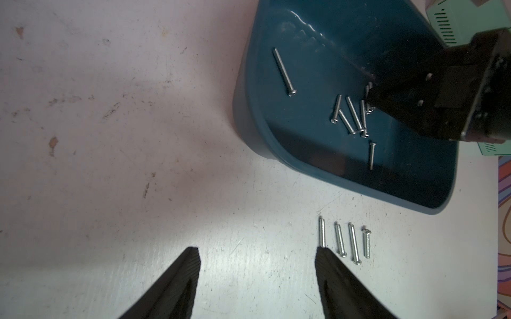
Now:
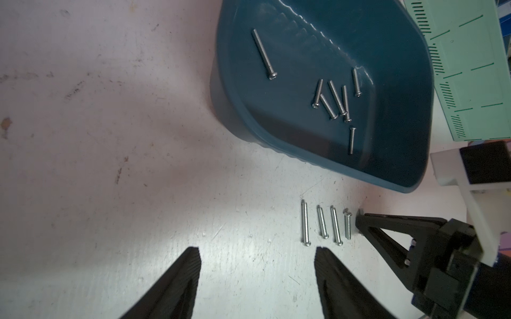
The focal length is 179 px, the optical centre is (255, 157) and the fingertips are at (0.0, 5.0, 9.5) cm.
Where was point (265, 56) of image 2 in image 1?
[285, 73]
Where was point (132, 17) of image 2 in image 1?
[164, 42]
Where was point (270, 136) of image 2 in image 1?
[287, 155]
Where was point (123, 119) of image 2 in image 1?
[152, 137]
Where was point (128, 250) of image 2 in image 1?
[152, 261]
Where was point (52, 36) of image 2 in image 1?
[94, 62]
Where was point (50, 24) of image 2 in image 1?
[93, 52]
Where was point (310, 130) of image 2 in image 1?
[328, 145]
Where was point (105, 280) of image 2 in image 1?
[130, 291]
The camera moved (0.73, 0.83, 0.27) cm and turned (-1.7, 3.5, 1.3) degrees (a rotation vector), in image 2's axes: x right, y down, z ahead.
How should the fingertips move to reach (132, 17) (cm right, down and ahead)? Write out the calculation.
Same point in image 1: (164, 42)
Lens distortion: small
Corrected for the turn = (164, 42) rotated by (1.7, -3.5, -1.3) degrees = (145, 32)
Shift in y = 32 - 17 = 15 px
Pixels from centre = 32 - 157 = -125 px
Depth = (focal length · move down - pixels from centre · move ahead) / shift = (179 · 0.83 - (-125) · 0.27) / 15 = (148.57 - (-33.75)) / 15 = 182.32 / 15 = 12.2 cm
Right of the camera ≈ -8.4 cm
Down from the camera ≈ -9.0 cm
Offset = (right, down, depth) - fingertips = (-8.4, -9.0, 12.2) - (0.0, 5.0, 9.5) = (-8.4, -14.0, 2.7) cm
Between the fingers? no
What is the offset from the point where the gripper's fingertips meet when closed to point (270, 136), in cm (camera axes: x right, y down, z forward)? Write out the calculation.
Same point in image 1: (287, 155)
Lens distortion: small, but non-square pixels can throw off triangulation
Depth by eye ≈ 9.8 cm
Right of the camera ≈ 0.8 cm
Down from the camera ≈ -1.0 cm
Offset = (right, down, depth) - fingertips = (0.8, -1.0, 9.8) - (0.0, 5.0, 9.5) = (0.8, -6.0, 0.3) cm
Between the fingers? no
